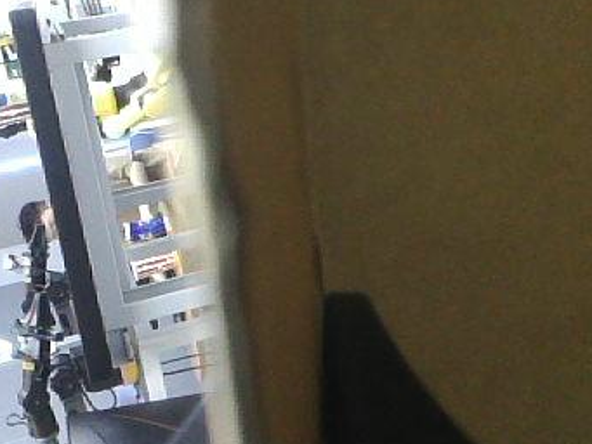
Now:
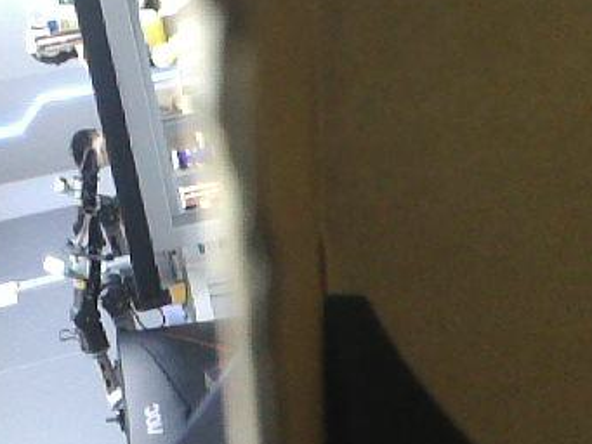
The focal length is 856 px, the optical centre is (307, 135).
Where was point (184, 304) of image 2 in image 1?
[136, 383]
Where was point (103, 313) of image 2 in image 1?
[52, 395]
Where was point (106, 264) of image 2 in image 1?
[56, 344]
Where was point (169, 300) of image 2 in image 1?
[120, 380]
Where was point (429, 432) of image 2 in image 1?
on the gripper
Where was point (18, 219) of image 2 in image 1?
out of view
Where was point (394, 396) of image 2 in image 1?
on the gripper
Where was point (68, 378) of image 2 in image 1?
out of view
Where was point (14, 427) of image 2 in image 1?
out of view
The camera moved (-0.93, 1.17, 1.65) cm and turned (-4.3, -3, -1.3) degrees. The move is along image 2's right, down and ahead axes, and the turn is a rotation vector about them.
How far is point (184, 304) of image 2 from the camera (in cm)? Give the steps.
Same point in image 1: (136, 383)
Lens distortion: small
With the camera's turn undone = (136, 383) rotated by (4.3, 3, 1.3) degrees = (180, 310)
Disparity in y = 310 - 304 = 6 px, too small to triangulate
Depth ~ 187.0 cm
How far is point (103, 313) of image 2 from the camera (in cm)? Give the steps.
Same point in image 1: (52, 395)
Lens distortion: small
With the camera's turn undone = (52, 395) rotated by (4.3, 3, 1.3) degrees = (100, 318)
Disparity in y = 318 - 313 = 5 px, too small to triangulate
Depth ~ 179.4 cm
